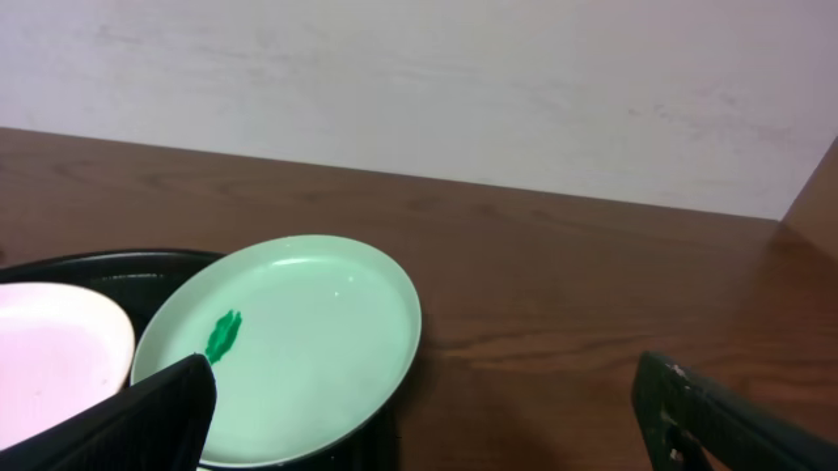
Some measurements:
Q1. For alignment with the white plate at 53,353, what lateral step should the arm take?
A1. left by 0.238m

Q2. Tell me how much farther the gripper must advance to line up with the white plate at 53,353.
A2. 0.144m

